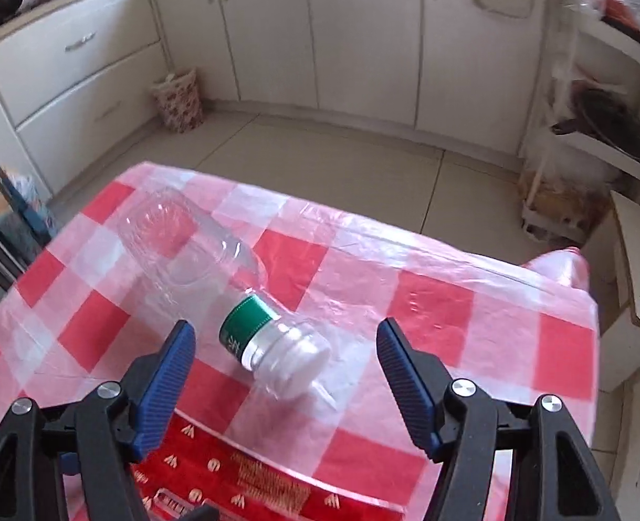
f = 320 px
What's the distance from my viewpoint to the surface at x=344, y=392? Round it. Use a full sentence.
Answer:
The camera is separated from the surface at x=344, y=392 by 0.17 metres.
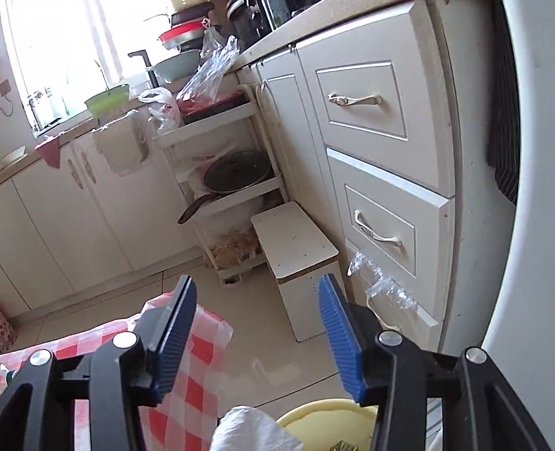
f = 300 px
What's the distance from my viewpoint to the surface at x=413, y=367? Round it. Use a full sentence.
Answer:
The camera is separated from the surface at x=413, y=367 by 0.06 metres.
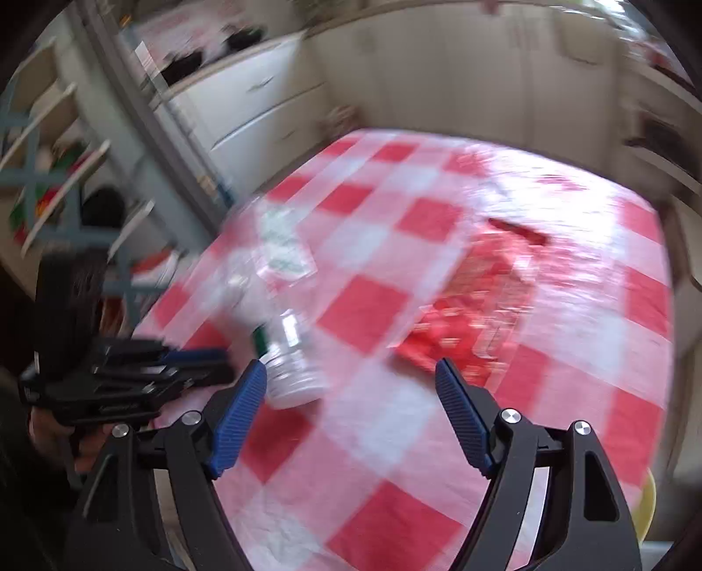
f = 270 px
What's the distance from my viewpoint to the surface at x=262, y=384? Round it. Use a full sentence.
Answer:
The camera is separated from the surface at x=262, y=384 by 0.11 metres.
